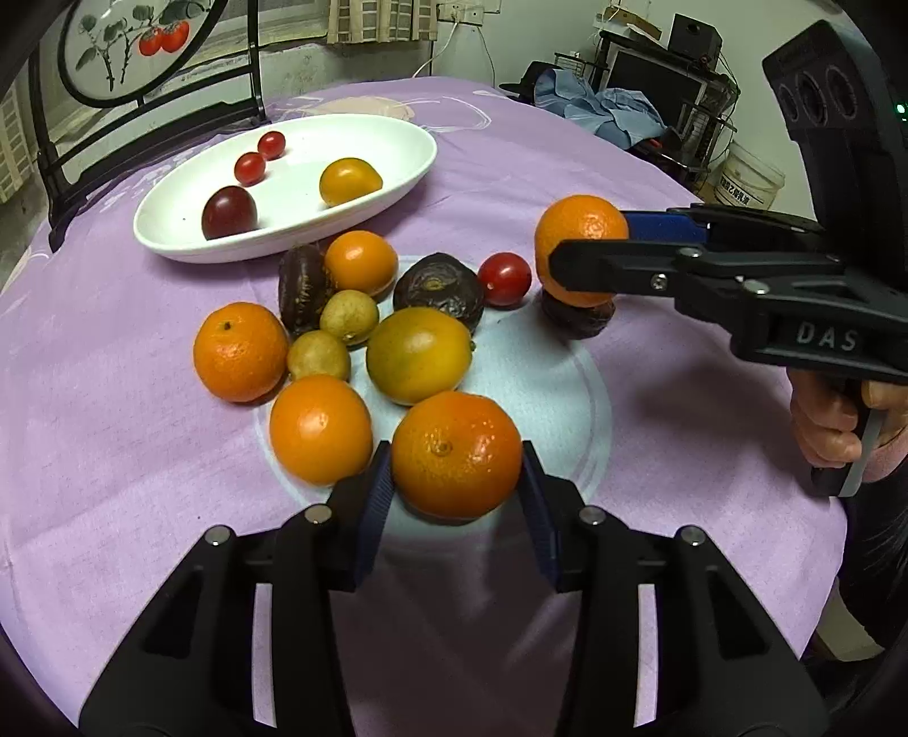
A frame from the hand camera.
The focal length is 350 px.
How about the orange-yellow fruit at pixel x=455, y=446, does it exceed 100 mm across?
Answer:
No.
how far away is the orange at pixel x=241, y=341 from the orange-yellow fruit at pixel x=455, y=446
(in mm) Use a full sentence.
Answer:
Going straight from the orange-yellow fruit at pixel x=455, y=446 to the orange at pixel x=241, y=341 covers 91 mm.
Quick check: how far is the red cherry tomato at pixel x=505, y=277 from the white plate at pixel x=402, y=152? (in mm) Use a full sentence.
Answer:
distance from the red cherry tomato at pixel x=505, y=277 to the white plate at pixel x=402, y=152 is roughly 189 mm
